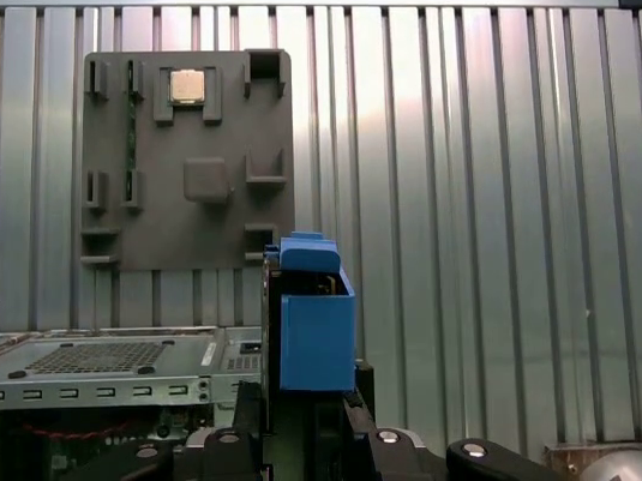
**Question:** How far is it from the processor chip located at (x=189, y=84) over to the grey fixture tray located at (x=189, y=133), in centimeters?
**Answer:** The distance of the processor chip located at (x=189, y=84) from the grey fixture tray located at (x=189, y=133) is about 4.7 cm.

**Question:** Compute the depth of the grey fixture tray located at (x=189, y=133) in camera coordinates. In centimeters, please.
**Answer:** The grey fixture tray located at (x=189, y=133) is at a depth of 46.7 cm.

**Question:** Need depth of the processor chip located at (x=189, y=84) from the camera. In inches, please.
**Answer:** Looking through the camera, the processor chip located at (x=189, y=84) is about 18.1 in away.

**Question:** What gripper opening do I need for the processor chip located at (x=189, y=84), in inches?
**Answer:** Edge to edge, the processor chip located at (x=189, y=84) spans 1.2 in.

